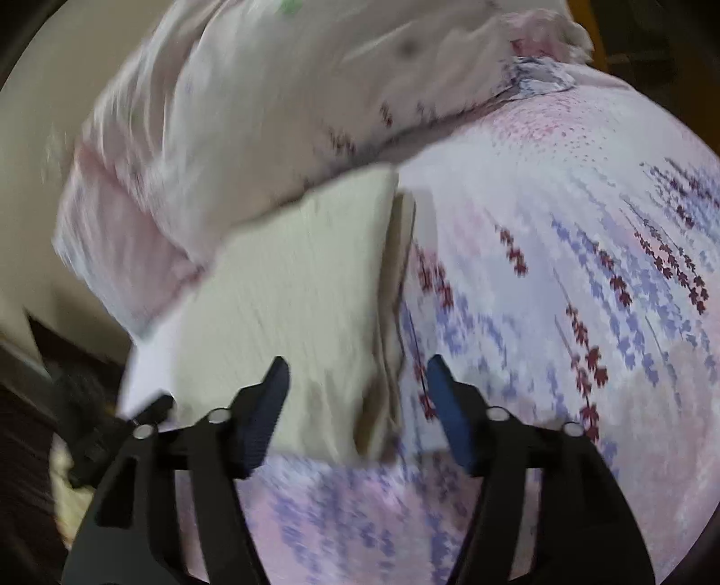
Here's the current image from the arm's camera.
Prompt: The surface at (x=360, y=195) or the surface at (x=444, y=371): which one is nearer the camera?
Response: The surface at (x=444, y=371).

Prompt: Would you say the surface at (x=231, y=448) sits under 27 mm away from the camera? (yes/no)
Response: No.

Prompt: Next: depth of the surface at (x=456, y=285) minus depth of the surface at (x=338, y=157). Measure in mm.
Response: -105 mm.

